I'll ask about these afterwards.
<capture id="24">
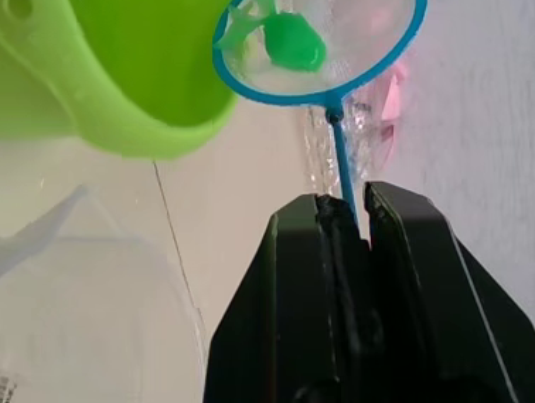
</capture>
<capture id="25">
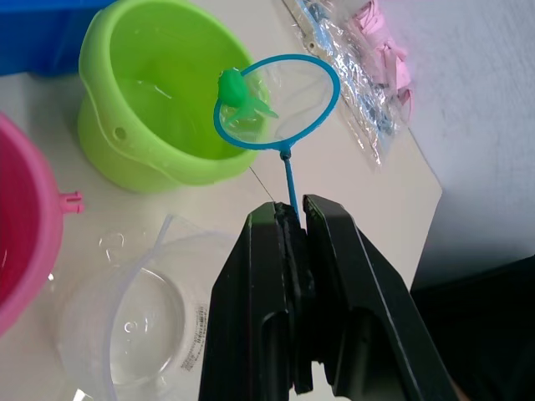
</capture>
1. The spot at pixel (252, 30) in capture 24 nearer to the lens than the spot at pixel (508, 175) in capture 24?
yes
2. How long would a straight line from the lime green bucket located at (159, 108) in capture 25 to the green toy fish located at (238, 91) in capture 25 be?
about 9.6 centimeters
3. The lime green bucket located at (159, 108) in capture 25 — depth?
about 25.4 centimeters
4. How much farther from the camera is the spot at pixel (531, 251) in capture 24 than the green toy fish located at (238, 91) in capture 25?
44.1 centimeters
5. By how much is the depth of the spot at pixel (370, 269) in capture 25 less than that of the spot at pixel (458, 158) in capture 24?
56.1 centimeters
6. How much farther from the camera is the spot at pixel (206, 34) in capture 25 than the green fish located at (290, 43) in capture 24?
3.3 centimeters
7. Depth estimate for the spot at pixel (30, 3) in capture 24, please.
about 14.4 centimeters
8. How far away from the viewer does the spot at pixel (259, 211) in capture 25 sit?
about 8.2 centimeters
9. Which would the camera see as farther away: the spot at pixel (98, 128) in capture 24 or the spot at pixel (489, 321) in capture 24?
the spot at pixel (98, 128) in capture 24
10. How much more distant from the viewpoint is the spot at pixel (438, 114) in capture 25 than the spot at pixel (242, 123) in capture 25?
about 42.6 centimeters
